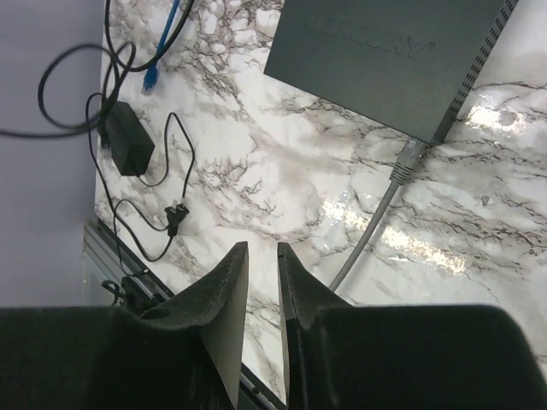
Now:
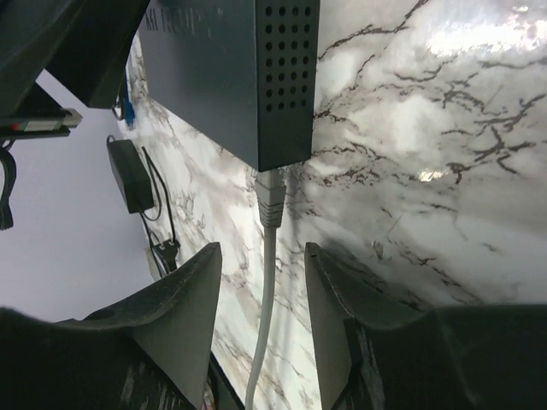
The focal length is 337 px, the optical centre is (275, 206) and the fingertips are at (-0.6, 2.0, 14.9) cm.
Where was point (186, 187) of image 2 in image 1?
[239, 156]
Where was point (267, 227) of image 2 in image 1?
[398, 184]
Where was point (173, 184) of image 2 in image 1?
[210, 152]
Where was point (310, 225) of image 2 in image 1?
[423, 186]
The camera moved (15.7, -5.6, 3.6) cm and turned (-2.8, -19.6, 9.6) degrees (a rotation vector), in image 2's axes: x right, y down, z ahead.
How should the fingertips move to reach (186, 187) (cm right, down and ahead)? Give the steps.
Same point in image 1: (239, 156)
Lens distortion: small
Corrected for the turn = (239, 156) rotated by (2.8, 19.6, -9.6) degrees = (346, 135)
Disparity in x = 346 − 186 = 160 px
Pixels from centre = 346 − 275 = 71 px
Depth = (focal length × move right − pixels from centre × move ahead) ÷ disparity = (337 × 15.7 − 71 × 3.6) ÷ 160 = (5290.9 − 255.6) ÷ 160 = 5035.3 ÷ 160 = 31.5 cm
Right of the camera = (x − centre x) × depth ÷ focal length = (186 − 275) × 31.5 ÷ 337 = -8.3 cm
Down from the camera = (y − centre y) × depth ÷ focal length = (187 − 206) × 31.5 ÷ 337 = -1.8 cm
From the fingertips = (right, down, depth) − fingertips = (-8.3, -1.8, 31.5) − (-0.6, 2.0, 14.9) = (-7.7, -3.8, 16.6) cm
Would the fingertips close on that exact spot? no
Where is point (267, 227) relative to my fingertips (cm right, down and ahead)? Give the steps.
Same point in image 1: (398, 184)
Lens distortion: small
Corrected for the turn = (398, 184) rotated by (2.8, 19.6, -9.6) degrees = (546, 125)
Disparity in x = 546 − 267 = 279 px
Pixels from centre = 546 − 275 = 271 px
Depth = (focal length × move right − pixels from centre × move ahead) ÷ disparity = (337 × 15.7 − 271 × 3.6) ÷ 279 = (5290.9 − 975.6) ÷ 279 = 4315.3 ÷ 279 = 15.5 cm
Right of the camera = (x − centre x) × depth ÷ focal length = (267 − 275) × 15.5 ÷ 337 = -0.4 cm
Down from the camera = (y − centre y) × depth ÷ focal length = (227 − 206) × 15.5 ÷ 337 = 1.0 cm
From the fingertips = (right, down, depth) − fingertips = (-0.4, 1.0, 15.5) − (-0.6, 2.0, 14.9) = (0.2, -1.0, 0.6) cm
Would the fingertips close on that exact spot? maybe
